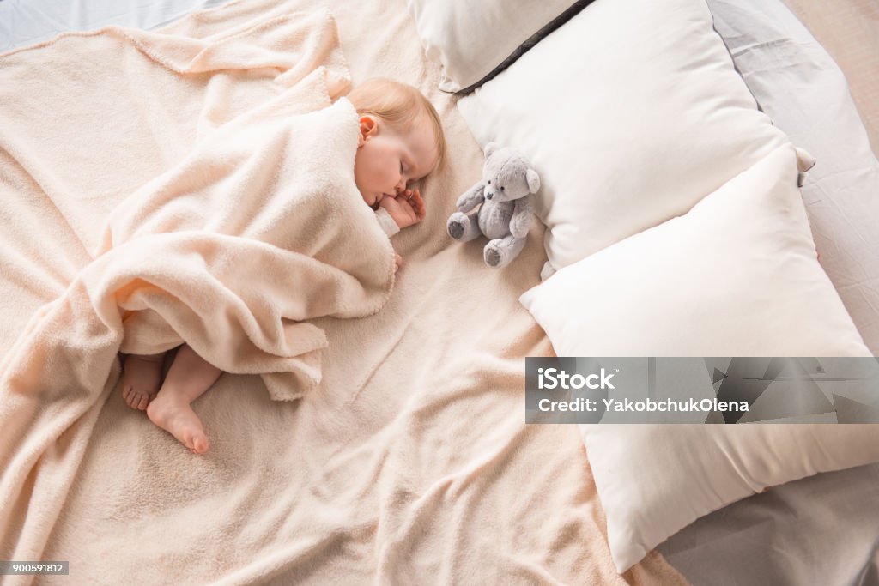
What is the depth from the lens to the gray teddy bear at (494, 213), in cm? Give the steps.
Edge pixels: (531, 165), (483, 260)
Actual size across the line of sight ~ 18.9 cm
Apparent size = sqrt((531 - 483)**2 + (260 - 165)**2) = 106 px
Focal length ~ 710 px
Depth = focal length * actual size / apparent size = 710 * 18.9 / 106 = 126.6 cm
